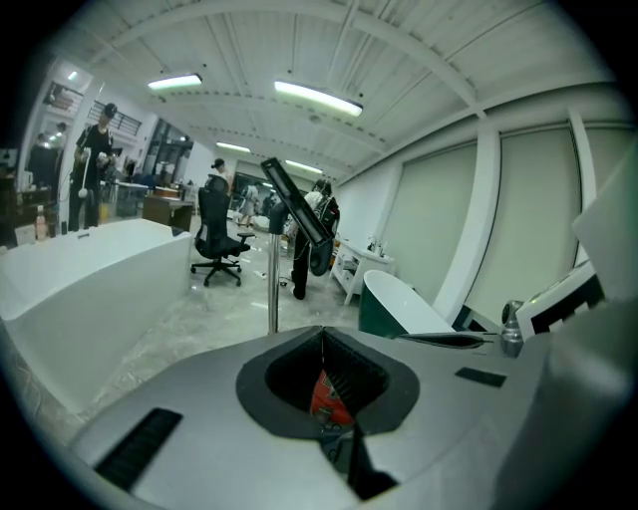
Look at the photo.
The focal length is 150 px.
Depth of the wand near [273, 290] from the viewer in metres?

around 0.41 meters

Give me the range from the camera to the surface at [309, 134]. Use metres.

around 3.11 meters

Tell me the distance from the viewpoint to the surface at [244, 139]. Use metres.

around 3.68 meters

For this image, determine the depth of the surface at [226, 322]. Use metres.

around 1.07 meters

i need the depth for the surface at [271, 309]
Use metres.

around 0.43 meters

Work out how far the surface at [226, 322] is from the wand near [273, 290]. Use metres.

around 1.04 meters

Can you measure the surface at [244, 139] to the surface at [309, 134] in metres?

around 2.20 meters

